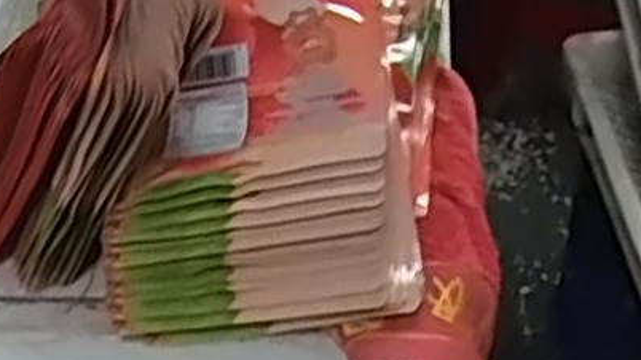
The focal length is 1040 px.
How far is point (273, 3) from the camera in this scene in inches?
26.11

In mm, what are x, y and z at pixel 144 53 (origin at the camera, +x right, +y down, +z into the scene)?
(-91, -66, 534)

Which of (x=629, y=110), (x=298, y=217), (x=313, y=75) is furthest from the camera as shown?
(x=629, y=110)

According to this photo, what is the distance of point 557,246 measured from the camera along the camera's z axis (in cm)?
147.4

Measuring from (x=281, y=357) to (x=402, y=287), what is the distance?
0.08 metres

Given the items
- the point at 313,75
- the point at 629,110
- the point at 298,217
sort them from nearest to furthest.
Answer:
1. the point at 298,217
2. the point at 313,75
3. the point at 629,110

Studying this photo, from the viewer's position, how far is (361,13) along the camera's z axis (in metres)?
0.65

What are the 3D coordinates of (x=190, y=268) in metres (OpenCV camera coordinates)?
(-0.071, 0.048, 0.565)

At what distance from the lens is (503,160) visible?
62.46 inches

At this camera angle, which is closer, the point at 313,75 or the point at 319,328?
the point at 319,328

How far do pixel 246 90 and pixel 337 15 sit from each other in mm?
75

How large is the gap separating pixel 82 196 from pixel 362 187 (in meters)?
0.15

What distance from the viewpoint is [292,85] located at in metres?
0.64

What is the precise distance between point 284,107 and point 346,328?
147 mm

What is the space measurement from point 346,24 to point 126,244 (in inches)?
7.79

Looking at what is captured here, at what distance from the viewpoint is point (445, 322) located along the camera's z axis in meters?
0.57

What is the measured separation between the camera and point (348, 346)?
564 millimetres

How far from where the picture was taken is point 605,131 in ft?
3.19

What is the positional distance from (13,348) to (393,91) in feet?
0.88

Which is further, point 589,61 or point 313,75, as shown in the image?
point 589,61

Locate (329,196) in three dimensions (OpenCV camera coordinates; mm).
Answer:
(4, 9, 545)

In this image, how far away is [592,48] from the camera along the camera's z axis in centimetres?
103.1
